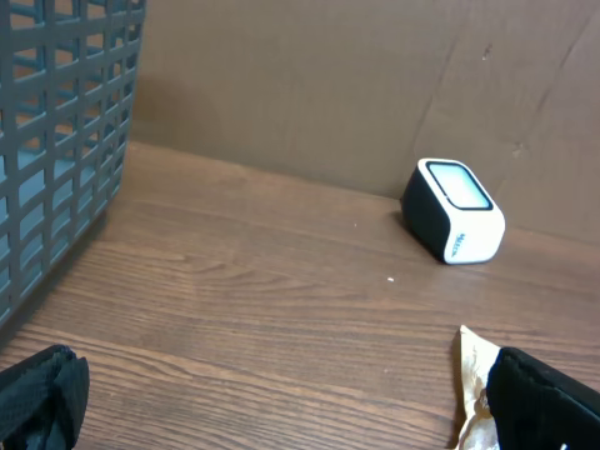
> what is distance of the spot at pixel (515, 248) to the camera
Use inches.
23.1 inches.
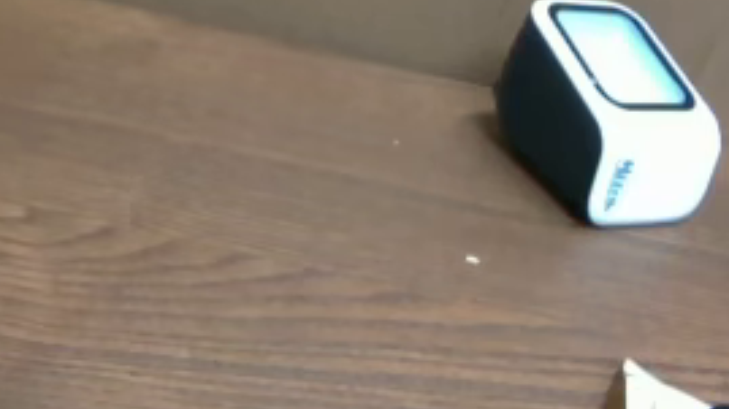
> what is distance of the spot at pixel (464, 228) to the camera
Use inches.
18.7 inches.
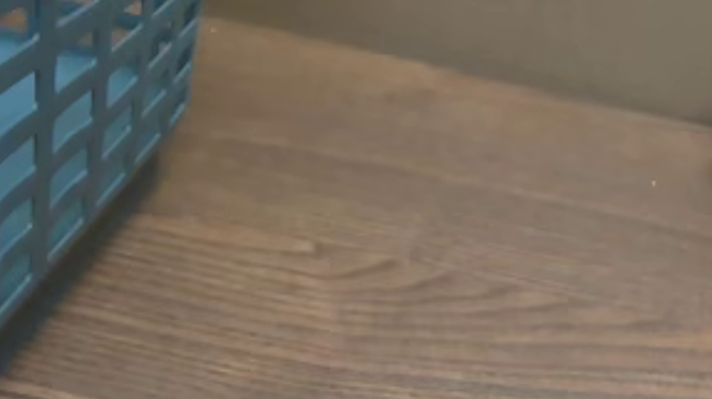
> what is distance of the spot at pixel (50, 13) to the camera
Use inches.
9.8 inches.
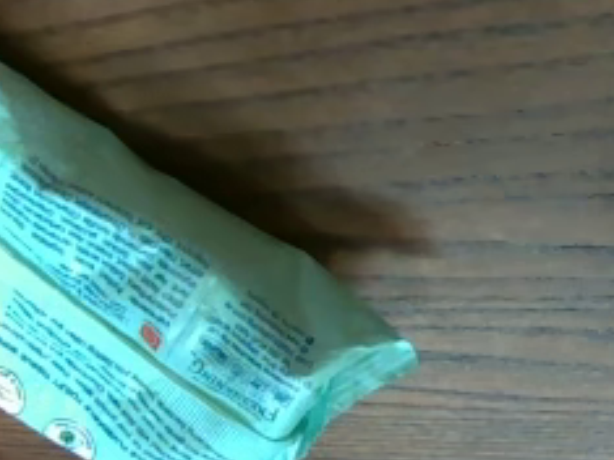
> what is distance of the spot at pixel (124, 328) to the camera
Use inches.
7.0 inches.
